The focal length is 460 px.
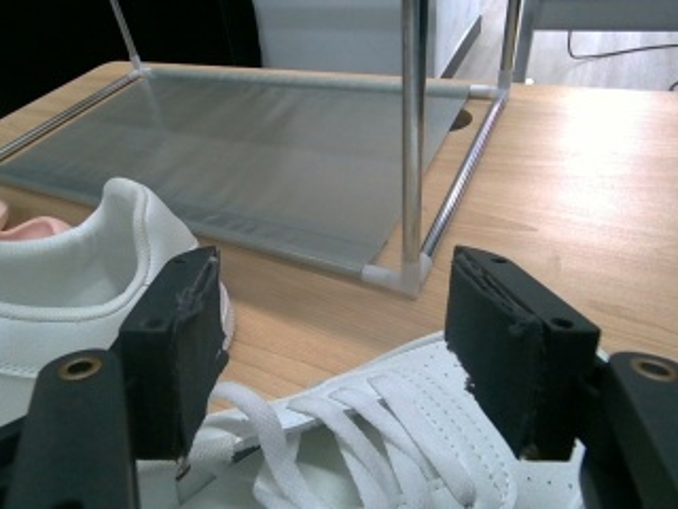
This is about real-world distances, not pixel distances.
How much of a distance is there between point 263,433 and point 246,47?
1777 millimetres

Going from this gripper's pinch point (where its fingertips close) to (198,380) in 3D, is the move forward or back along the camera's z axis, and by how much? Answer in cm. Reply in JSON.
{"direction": "back", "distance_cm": 3.3}

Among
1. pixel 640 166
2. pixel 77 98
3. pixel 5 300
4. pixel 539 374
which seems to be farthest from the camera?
pixel 77 98

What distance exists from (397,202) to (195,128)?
0.806ft

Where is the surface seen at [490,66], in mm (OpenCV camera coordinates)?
(626, -783, 1978)

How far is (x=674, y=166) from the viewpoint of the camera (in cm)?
34.2

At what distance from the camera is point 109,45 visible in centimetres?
120.5

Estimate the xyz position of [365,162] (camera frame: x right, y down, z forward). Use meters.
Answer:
(0.021, -0.076, 0.383)

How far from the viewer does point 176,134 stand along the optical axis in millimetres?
459

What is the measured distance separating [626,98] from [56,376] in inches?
18.83

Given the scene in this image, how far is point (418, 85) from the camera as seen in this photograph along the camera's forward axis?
7.61 inches

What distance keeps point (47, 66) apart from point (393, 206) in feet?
3.706

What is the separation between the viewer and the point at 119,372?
0.063 m

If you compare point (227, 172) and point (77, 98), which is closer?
point (227, 172)

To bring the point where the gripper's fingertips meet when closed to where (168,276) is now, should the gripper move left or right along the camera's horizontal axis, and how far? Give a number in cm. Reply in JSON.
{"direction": "left", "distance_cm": 3.1}

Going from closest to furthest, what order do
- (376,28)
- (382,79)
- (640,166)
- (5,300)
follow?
(5,300) → (640,166) → (382,79) → (376,28)

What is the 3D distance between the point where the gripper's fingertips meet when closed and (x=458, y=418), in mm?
69

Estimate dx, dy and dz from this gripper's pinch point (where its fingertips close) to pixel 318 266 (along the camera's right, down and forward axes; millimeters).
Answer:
(-12, 1, 187)

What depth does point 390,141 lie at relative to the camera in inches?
15.83

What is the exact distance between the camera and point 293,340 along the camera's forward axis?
0.262m

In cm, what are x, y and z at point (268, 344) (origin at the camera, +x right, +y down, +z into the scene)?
(-4.1, 5.1, 26.1)

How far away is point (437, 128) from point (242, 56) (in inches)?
56.86

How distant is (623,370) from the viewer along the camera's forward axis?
0.229 ft

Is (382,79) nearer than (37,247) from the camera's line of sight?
No

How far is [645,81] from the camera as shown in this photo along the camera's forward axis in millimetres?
1716

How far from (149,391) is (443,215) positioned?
270 mm

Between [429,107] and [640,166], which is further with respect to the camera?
[429,107]
